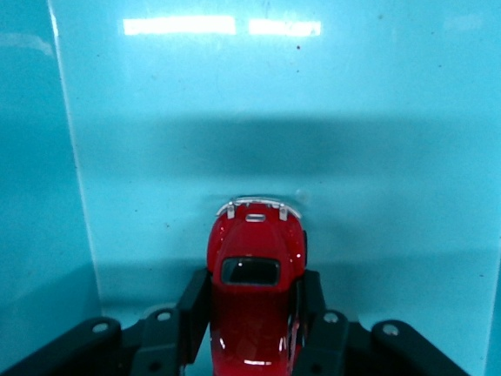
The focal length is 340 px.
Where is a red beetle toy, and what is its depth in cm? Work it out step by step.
Pixel: (256, 287)
Edge pixels: (212, 287), (300, 287)
Size in the image = 300 - 212 = 88 px
True size ≈ 3.6 cm
Distance from the camera = focal length · true size / size in the image = 340 · 3.6 / 88 = 13.9 cm
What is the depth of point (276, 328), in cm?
13.3
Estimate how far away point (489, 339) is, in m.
0.193
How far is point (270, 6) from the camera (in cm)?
14.7
